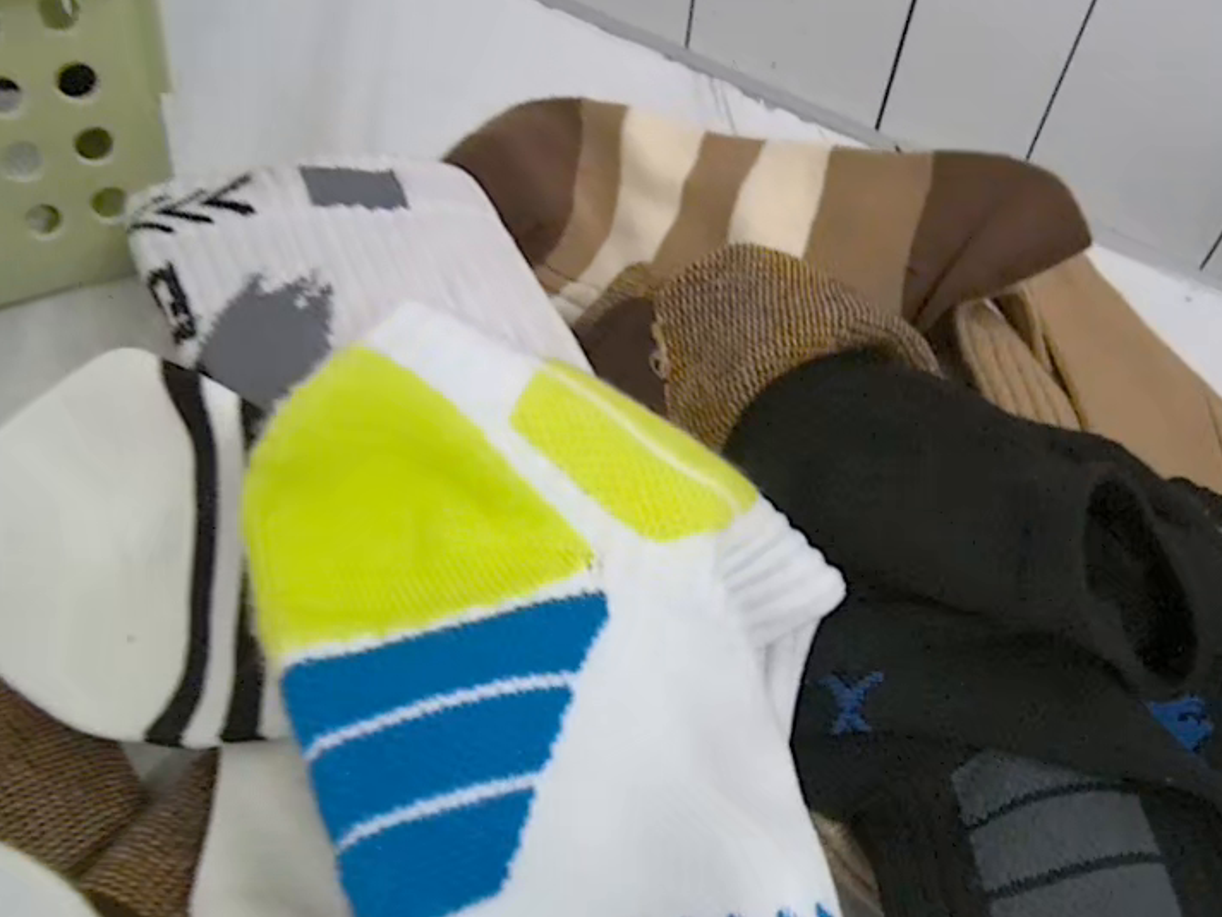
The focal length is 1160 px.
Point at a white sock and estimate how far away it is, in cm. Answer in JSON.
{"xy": [277, 256], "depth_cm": 23.4}
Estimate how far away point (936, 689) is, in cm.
21.3
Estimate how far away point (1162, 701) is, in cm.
22.6
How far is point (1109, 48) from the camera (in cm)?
40.3
